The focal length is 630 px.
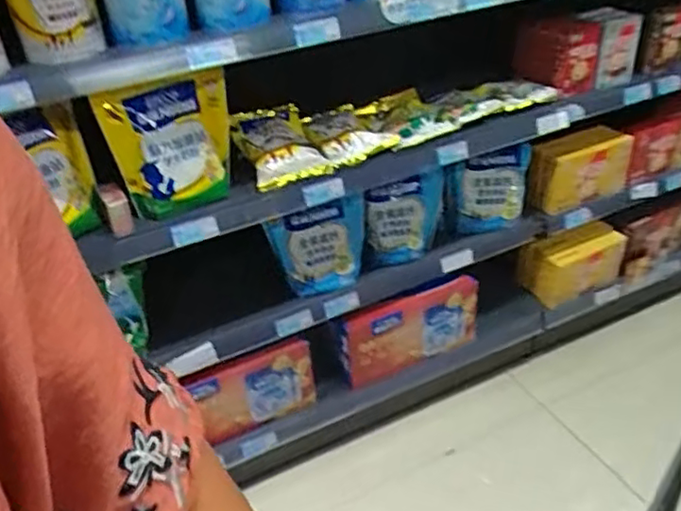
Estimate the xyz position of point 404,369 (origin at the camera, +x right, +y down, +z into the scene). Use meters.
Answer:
(0.164, 0.293, 1.620)

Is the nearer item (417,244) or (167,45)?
(167,45)

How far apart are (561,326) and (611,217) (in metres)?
0.321

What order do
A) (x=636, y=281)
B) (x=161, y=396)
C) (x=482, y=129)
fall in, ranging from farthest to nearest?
(x=636, y=281)
(x=482, y=129)
(x=161, y=396)

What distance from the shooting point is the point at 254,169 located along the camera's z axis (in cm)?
128.1

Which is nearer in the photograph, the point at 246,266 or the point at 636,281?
the point at 246,266

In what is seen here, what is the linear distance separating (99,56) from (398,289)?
0.844 m

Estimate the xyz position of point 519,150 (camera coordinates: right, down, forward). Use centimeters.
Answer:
(39.7, -23.4, 140.7)

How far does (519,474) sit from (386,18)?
1.131 m

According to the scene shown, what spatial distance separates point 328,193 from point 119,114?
41.7cm

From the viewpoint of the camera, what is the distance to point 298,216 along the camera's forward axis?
1356 millimetres

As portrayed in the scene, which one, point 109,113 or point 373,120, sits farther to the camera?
point 373,120

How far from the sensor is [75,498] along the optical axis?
254mm

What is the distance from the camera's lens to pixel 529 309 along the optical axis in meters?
1.731

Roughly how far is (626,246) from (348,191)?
2.929ft

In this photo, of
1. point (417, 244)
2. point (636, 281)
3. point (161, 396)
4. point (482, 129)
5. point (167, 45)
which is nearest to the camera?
point (161, 396)

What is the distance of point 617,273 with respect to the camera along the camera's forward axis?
5.766ft

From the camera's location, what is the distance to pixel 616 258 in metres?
1.737

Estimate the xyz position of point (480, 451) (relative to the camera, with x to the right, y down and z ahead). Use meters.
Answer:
(0.354, 0.496, 1.611)

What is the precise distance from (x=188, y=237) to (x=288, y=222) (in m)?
0.269

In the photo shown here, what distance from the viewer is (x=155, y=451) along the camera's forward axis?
0.947ft

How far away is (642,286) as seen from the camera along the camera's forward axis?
1.832 metres

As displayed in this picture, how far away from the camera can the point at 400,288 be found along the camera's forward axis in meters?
1.536
